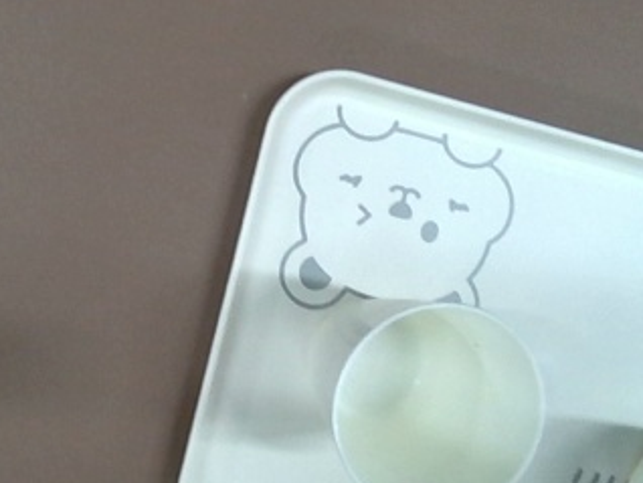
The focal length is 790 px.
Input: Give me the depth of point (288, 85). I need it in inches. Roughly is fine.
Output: 14 in
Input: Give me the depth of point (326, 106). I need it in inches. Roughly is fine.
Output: 14 in
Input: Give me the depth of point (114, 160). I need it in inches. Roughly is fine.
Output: 13 in
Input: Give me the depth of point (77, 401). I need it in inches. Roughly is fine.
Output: 13 in
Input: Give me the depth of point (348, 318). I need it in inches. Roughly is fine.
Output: 14 in
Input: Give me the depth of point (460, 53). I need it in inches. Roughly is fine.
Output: 14 in
